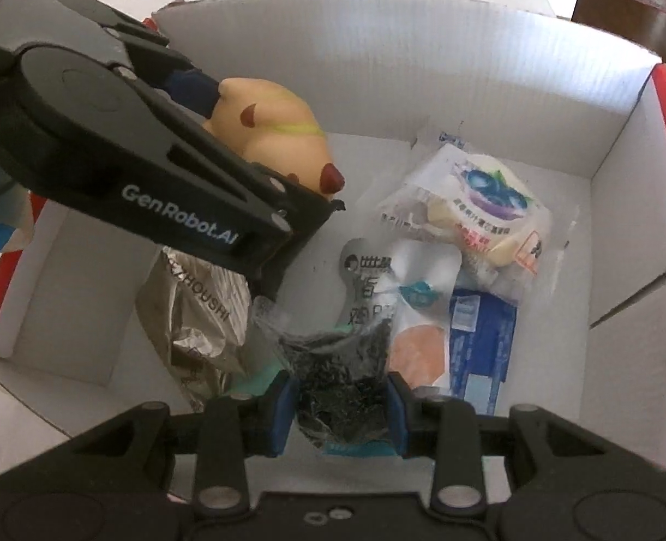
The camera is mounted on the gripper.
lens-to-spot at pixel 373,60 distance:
19.5 cm
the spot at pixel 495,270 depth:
17.4 cm
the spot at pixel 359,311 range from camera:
19.6 cm
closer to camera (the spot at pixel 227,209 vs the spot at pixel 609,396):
The spot at pixel 227,209
